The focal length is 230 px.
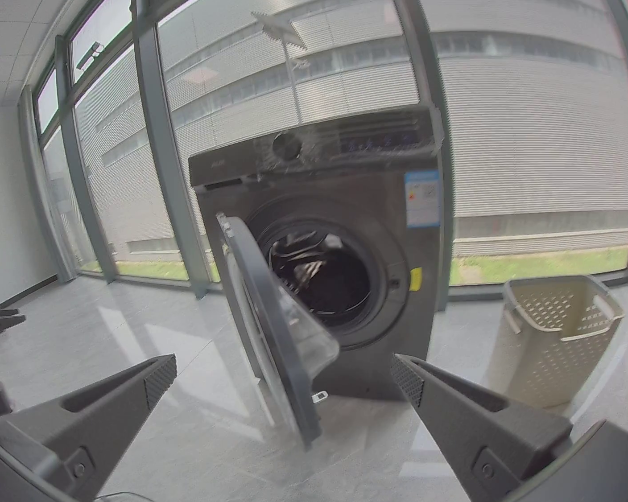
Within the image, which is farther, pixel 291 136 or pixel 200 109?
pixel 200 109

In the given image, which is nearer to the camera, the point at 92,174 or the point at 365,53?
the point at 365,53

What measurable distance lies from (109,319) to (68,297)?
4.015 feet

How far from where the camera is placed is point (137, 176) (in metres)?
1.405

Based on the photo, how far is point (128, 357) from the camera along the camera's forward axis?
0.923 metres

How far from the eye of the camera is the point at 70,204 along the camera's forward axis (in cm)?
186.3

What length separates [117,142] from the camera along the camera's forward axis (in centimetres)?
133.8

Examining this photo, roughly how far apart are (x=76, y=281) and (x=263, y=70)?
132.27 inches

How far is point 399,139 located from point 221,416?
955mm

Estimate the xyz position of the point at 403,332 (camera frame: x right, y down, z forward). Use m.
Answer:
(0.227, 0.202, 0.556)

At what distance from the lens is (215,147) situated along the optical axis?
50.1 centimetres

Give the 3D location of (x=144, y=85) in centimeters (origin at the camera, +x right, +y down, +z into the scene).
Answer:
(-97.5, -99.7, 94.9)

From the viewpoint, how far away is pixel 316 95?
3.151ft

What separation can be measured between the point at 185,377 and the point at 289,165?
95.4cm

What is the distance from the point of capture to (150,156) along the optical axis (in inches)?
51.24

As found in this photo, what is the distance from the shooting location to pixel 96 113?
128.4 centimetres

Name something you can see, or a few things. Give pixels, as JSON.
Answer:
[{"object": "drum", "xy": [318, 267]}, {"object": "basket", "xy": [555, 336]}]

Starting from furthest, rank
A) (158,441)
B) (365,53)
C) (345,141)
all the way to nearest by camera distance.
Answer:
(365,53)
(158,441)
(345,141)
